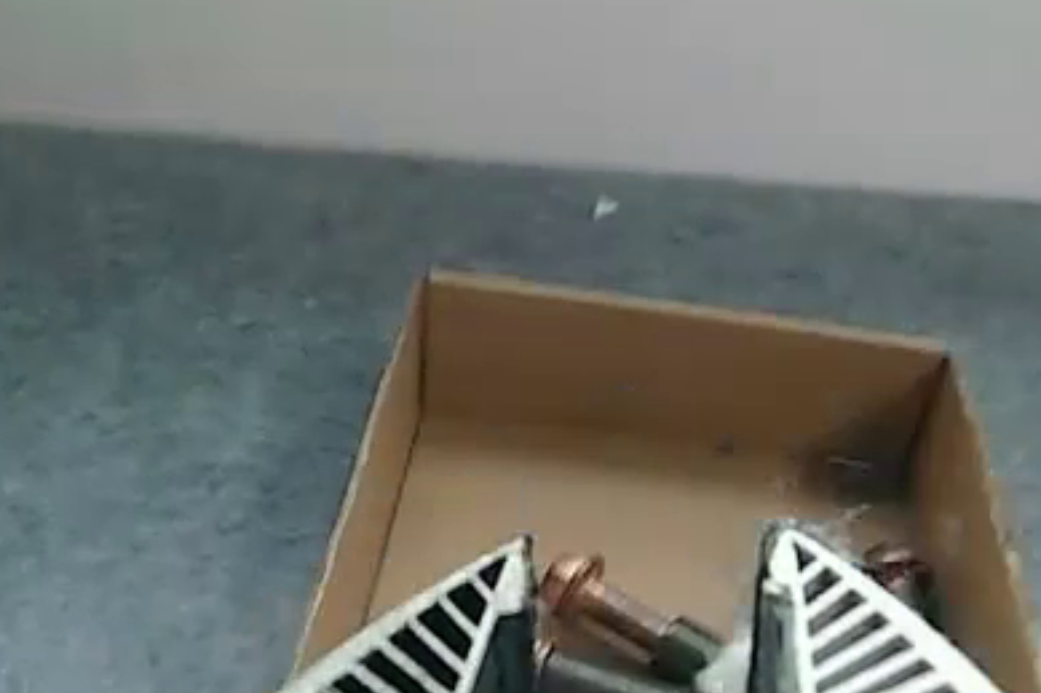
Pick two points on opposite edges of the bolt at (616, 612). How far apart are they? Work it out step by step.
Physical span ≈ 4.4 cm
Endpoints: (550, 568), (699, 668)
Span in the image = √((699 − 550)² + (668 − 568)²) = 179 px
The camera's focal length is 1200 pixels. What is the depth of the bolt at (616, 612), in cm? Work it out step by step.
Distance = focal length × physical span / span in the image = 1200 × 4.4 / 179 = 29.5 cm
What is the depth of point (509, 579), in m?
0.124
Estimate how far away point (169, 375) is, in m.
0.371
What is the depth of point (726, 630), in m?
0.316
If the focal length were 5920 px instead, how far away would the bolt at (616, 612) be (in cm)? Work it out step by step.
Distance = focal length × physical span / span in the image = 5920 × 4.4 / 179 = 145.5 cm
